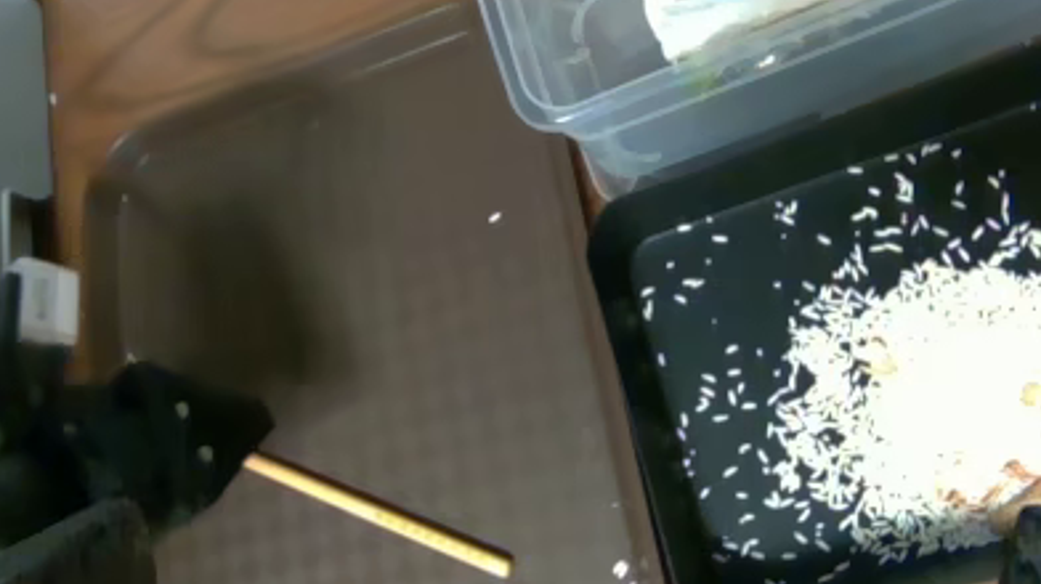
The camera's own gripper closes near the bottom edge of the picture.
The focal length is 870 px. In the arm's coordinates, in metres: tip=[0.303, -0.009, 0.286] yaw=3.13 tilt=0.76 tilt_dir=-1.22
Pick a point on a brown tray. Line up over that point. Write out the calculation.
Brown tray: at (312, 272)
Spot straight below the gripper: (791, 529)
Gap right in the image ≈ -0.247 m
Gap up in the image ≈ 0.131 m
Image right, in the arm's axes = (cos(yaw), sin(yaw)) = (cos(3.13), sin(3.13)) = (-1.000, 0.012)
Image up, in the arm's axes = (-sin(yaw), cos(yaw)) = (-0.012, -1.000)
Move = gap right · image right + gap up · image up = -0.247 · (-1.000, 0.012) + 0.131 · (-0.012, -1.000) = (0.245, -0.134) m
Goal = tip + move = (0.303, -0.009) + (0.245, -0.134) = (0.548, -0.143) m
Distance to move = √(0.245² + (-0.134)²) = 0.279 m
Already lined up (within 0.02 m)? 0.279 ≥ 0.02, so no
